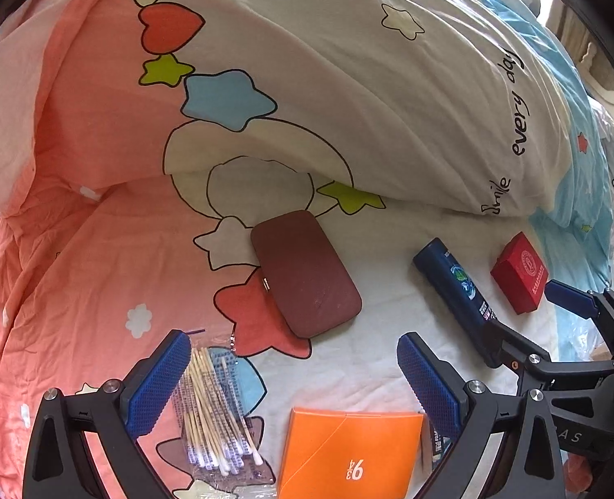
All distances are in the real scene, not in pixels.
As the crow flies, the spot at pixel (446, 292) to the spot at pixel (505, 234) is six inches.
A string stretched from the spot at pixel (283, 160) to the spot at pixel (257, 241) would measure three inches.
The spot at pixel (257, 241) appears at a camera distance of eight inches.
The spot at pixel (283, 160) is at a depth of eight inches.
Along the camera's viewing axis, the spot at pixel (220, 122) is six inches out.
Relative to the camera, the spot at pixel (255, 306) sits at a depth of eight inches.
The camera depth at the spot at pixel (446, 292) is seven inches.
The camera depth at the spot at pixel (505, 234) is ten inches.
